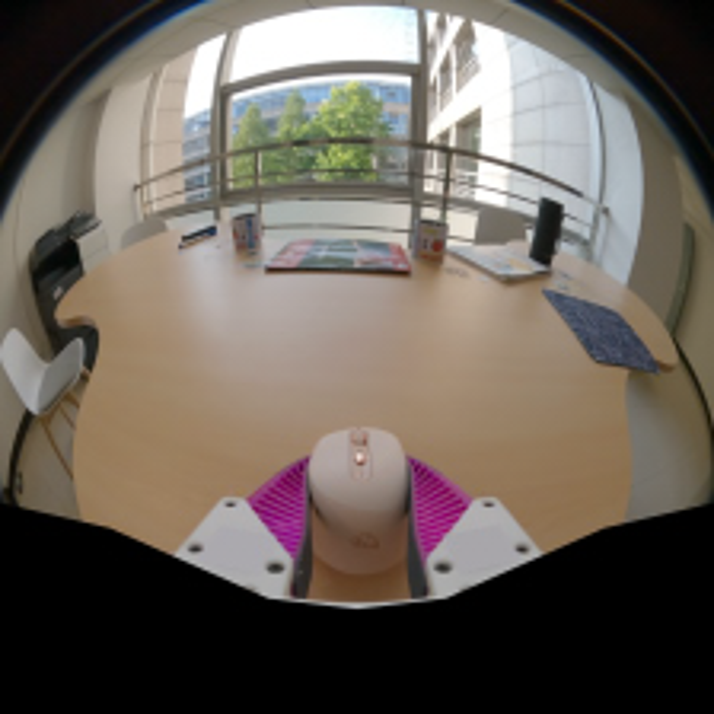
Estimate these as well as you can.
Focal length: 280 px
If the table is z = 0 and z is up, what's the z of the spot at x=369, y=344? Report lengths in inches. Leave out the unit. 0.0
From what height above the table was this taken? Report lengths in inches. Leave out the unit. 7.7
